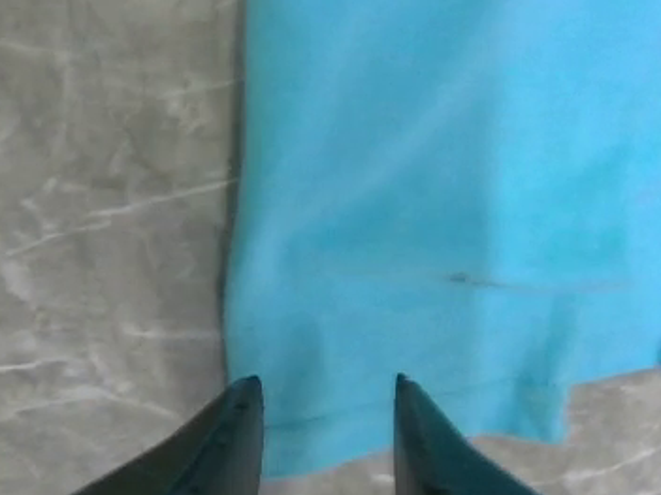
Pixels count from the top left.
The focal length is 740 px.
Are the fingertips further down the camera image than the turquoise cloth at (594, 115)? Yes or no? Yes.
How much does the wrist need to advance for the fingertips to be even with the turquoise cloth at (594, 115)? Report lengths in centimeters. Close to 7.4 centimeters.
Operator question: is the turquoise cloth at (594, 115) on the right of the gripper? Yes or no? Yes.
